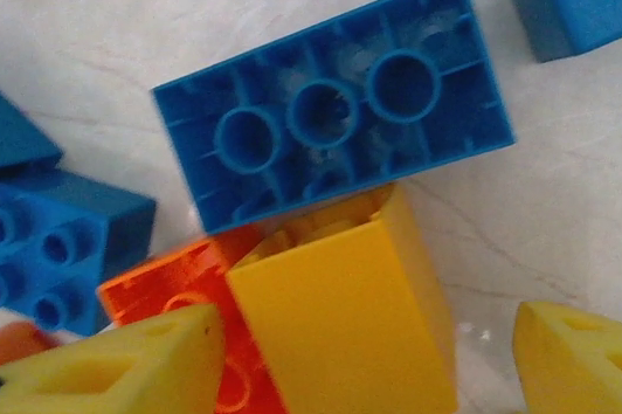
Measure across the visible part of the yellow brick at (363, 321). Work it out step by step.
True span ~ 4.1 cm
Edges: (264, 361), (442, 291)
Span in the image = sqrt((442 - 264)**2 + (361 - 291)**2) = 191 px
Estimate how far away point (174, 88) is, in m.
0.09
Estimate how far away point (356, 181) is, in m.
0.09
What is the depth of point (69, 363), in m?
0.07
